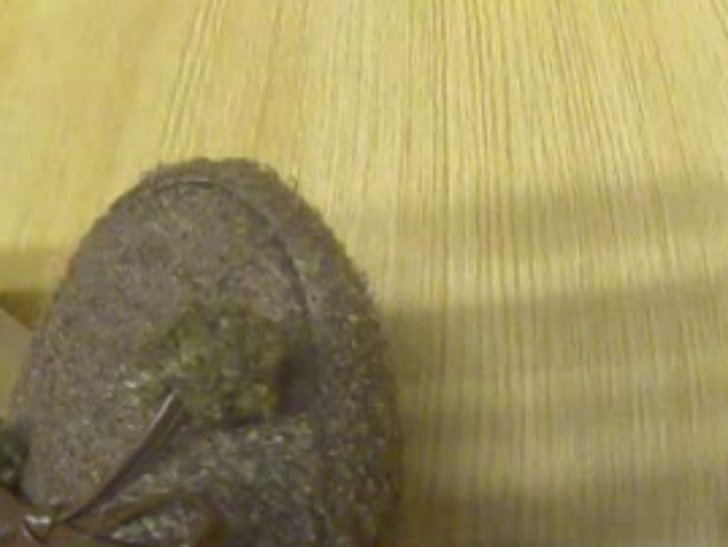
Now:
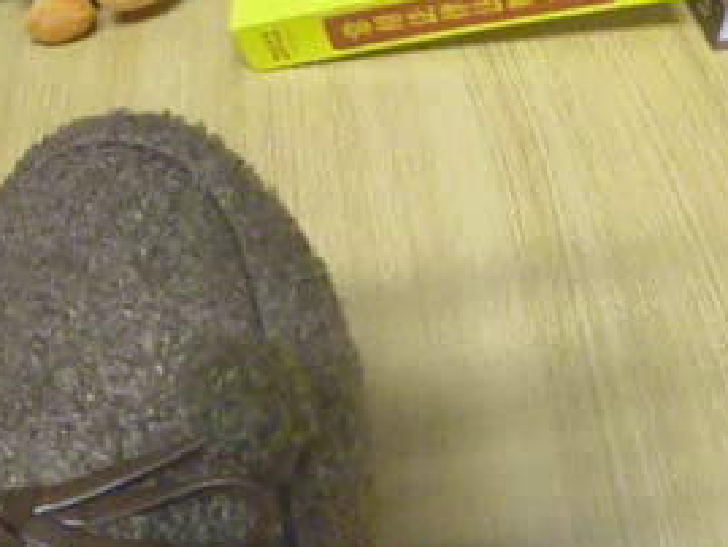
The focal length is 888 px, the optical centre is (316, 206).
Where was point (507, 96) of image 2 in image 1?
out of view
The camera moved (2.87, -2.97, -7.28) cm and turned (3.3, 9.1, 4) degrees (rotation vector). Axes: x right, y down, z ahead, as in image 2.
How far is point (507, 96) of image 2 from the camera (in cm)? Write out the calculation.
Same point in image 1: out of view, so can't triangulate
Estimated depth ≈ 46.8 cm
